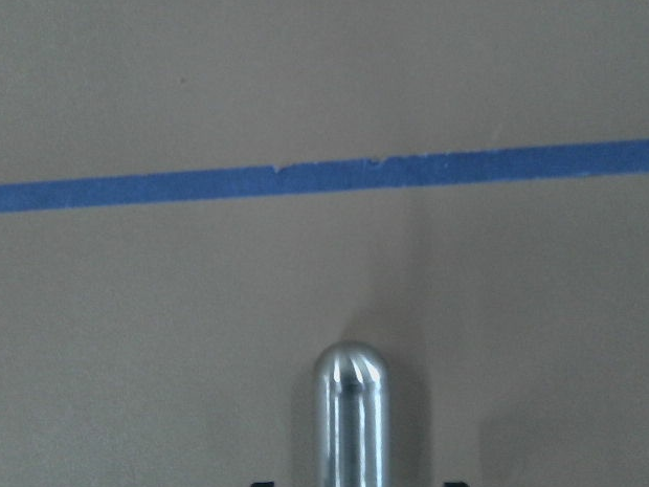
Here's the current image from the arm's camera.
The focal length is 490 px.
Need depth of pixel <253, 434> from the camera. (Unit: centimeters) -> 17.3 cm
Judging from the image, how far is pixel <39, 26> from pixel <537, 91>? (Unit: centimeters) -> 16.5 cm
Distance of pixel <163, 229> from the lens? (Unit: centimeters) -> 16.8 cm
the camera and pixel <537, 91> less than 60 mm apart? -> No
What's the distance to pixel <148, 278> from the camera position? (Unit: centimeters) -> 17.1 cm
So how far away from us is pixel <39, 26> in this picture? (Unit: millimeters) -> 164 mm
